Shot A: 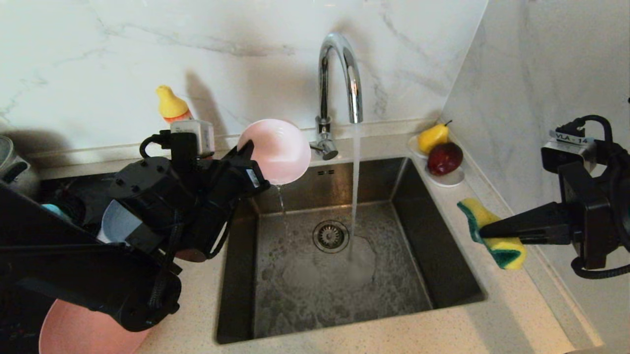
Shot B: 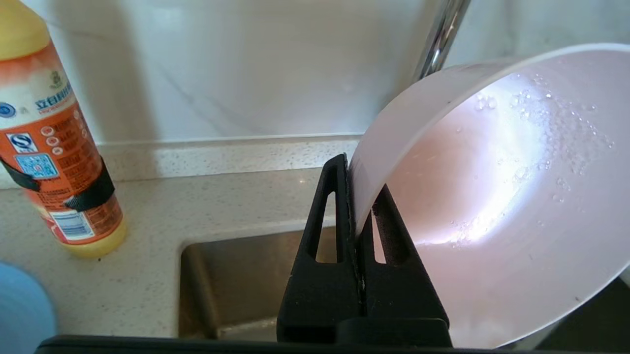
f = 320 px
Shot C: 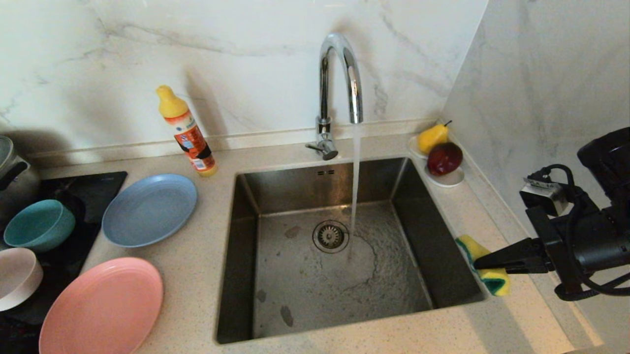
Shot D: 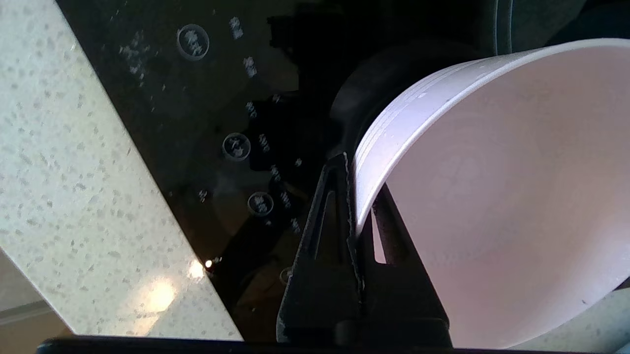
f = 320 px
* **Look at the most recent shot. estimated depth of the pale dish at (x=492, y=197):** 7.3 in.
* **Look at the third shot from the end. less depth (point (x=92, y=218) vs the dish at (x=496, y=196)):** The dish at (x=496, y=196).
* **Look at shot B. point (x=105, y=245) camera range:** 12.0 in.
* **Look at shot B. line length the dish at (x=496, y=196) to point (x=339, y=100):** 10.5 in.
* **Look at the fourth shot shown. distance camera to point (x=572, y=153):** 6.4 in.
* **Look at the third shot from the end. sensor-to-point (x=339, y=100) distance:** 16.0 in.
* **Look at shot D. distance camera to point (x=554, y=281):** 6.7 in.
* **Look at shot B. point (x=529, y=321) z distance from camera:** 6.2 in.
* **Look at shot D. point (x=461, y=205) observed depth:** 7.3 in.
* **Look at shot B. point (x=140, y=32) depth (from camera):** 11.6 in.
